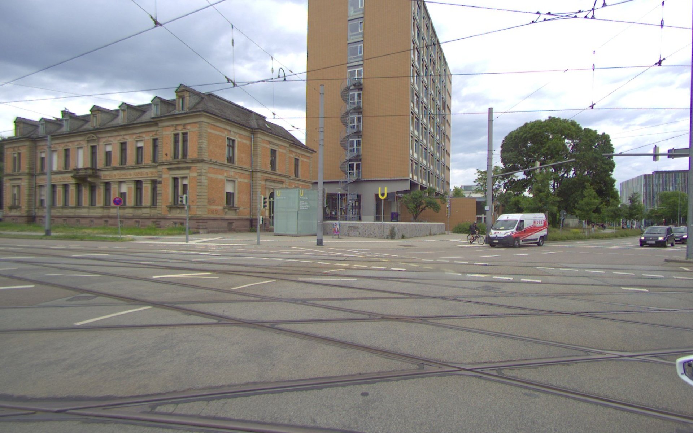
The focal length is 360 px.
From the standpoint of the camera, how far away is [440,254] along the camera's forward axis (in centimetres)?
1493

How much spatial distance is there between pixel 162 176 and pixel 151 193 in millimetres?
3804

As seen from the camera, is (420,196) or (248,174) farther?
(420,196)

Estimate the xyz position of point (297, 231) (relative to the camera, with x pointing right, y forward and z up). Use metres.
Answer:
(-4.63, 31.65, -1.10)

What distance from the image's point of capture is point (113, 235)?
25.1m

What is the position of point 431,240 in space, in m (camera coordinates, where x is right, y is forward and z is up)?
(6.34, 27.55, -1.61)

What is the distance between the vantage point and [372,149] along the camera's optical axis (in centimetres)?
5536

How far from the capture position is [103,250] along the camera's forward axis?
15.0m

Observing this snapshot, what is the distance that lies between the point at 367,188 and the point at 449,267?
4546 centimetres

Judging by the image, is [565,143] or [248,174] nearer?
[248,174]

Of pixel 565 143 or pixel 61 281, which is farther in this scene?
pixel 565 143

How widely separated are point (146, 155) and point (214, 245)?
2341 centimetres

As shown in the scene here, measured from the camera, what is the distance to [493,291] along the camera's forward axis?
763 centimetres

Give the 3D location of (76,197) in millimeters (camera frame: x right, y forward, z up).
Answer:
(-32408, 42288, 2520)

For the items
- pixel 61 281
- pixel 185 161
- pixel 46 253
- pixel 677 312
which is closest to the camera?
pixel 677 312

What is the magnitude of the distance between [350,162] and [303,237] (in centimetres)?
3560

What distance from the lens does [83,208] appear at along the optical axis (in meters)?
41.0

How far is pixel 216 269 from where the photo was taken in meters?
10.0

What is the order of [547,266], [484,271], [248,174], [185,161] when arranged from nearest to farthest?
[484,271]
[547,266]
[185,161]
[248,174]

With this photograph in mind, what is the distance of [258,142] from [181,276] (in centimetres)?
3239

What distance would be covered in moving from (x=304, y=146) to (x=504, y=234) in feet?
102

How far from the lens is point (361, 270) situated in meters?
10.2

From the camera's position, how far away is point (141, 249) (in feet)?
52.2
